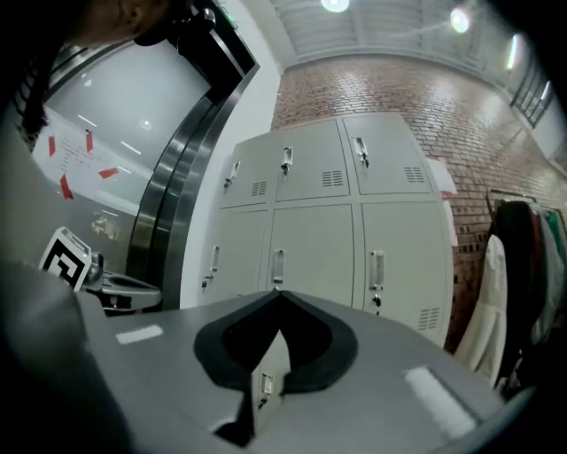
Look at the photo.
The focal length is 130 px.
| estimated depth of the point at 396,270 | 11 inches |
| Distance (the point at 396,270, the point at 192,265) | 29 inches |
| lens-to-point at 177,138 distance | 21 inches |
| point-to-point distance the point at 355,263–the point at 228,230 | 19 inches |
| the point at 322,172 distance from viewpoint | 18 inches |
